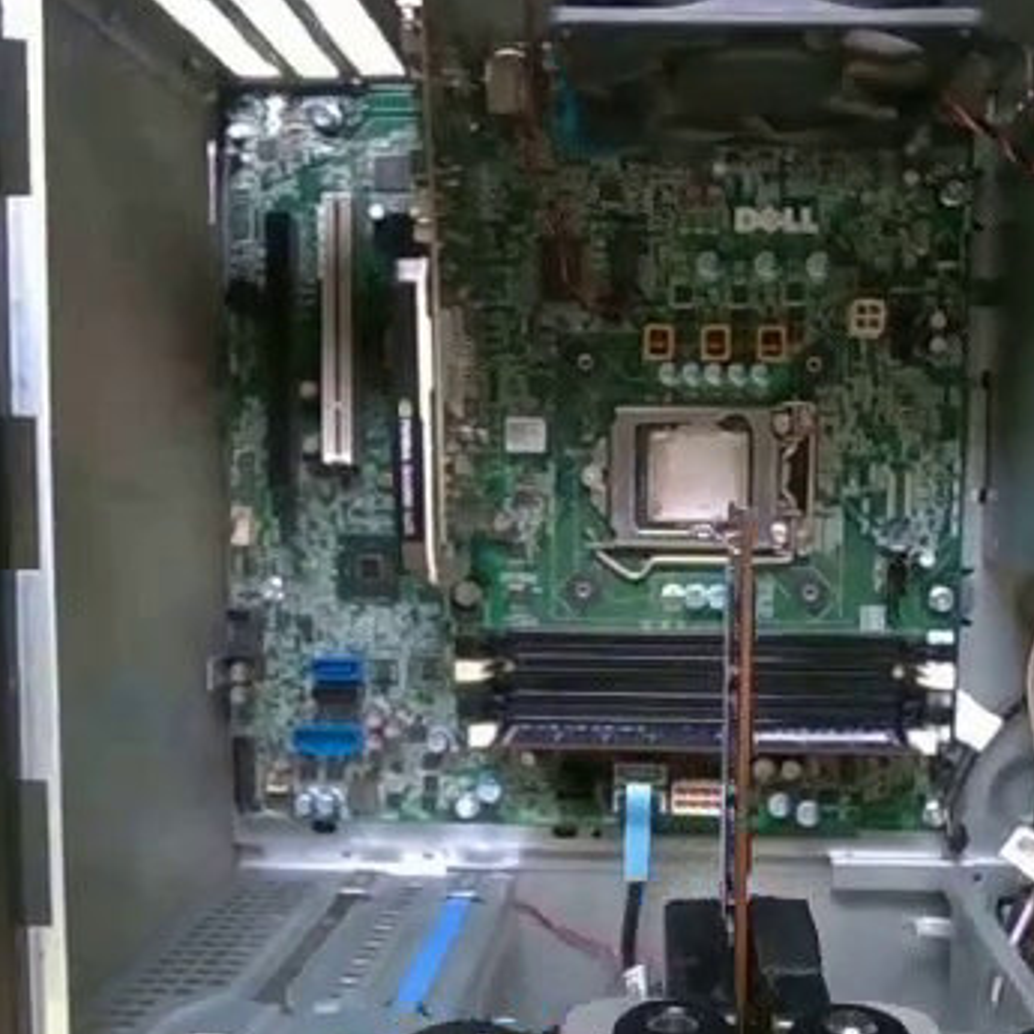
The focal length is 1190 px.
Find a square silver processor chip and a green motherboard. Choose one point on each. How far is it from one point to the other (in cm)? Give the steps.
Square silver processor chip: pixel (693, 472), depth: about 38.7 cm
Green motherboard: pixel (681, 337), depth: about 38.8 cm
Difference across the image: about 4.4 cm
Depth difference = 38.8 - 38.7 = 0.1 cm
Total distance = sqrt(difference across the image^2 + depth difference^2) = sqrt(4.4^2 + 0.1^2) = 4.4 cm
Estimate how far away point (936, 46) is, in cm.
25.5
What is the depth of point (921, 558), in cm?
38.3
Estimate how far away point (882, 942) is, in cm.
41.8
